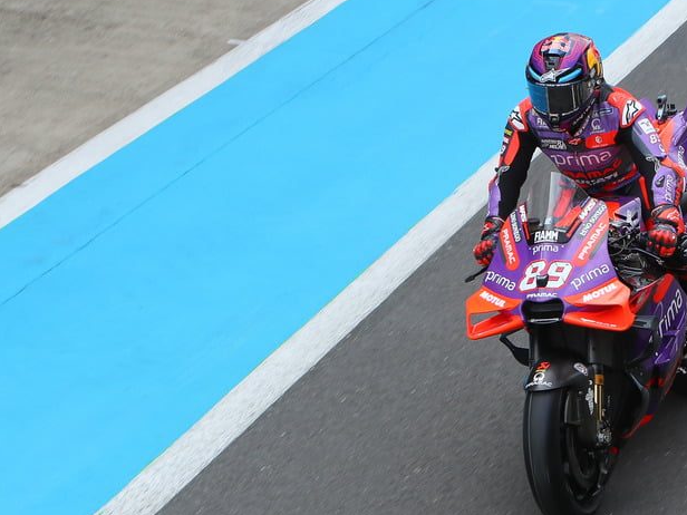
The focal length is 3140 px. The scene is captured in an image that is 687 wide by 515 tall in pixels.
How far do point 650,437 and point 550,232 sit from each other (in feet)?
6.13

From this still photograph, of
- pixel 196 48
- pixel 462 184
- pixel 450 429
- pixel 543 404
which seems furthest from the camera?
pixel 196 48

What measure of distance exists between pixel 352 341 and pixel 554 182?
131 inches

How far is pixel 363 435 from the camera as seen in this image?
49.9ft

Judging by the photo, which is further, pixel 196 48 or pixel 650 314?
pixel 196 48

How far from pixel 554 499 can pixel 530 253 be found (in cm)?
106

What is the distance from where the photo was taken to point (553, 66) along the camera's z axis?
13.7 metres

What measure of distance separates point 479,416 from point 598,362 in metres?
2.20

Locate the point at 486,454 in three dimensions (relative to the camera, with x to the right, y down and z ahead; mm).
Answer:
(673, 925, 14744)

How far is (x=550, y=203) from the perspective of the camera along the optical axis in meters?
13.5

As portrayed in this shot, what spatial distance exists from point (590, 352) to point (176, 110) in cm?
985

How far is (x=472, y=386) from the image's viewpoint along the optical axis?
15.8 metres

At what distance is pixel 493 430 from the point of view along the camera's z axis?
1506 centimetres

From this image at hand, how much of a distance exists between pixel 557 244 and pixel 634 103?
1.23m

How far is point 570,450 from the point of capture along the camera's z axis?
13.0 metres

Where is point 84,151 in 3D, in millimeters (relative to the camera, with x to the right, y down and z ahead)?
(-1788, -735, 21629)

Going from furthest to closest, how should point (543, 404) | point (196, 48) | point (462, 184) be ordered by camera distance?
point (196, 48) → point (462, 184) → point (543, 404)

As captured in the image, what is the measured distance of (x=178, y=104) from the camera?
2279cm

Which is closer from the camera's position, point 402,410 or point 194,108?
point 402,410

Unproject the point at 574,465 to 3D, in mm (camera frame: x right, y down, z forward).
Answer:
(967, 869, 13116)

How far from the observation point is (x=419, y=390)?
1579 centimetres

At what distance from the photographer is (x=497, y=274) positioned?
1319 cm
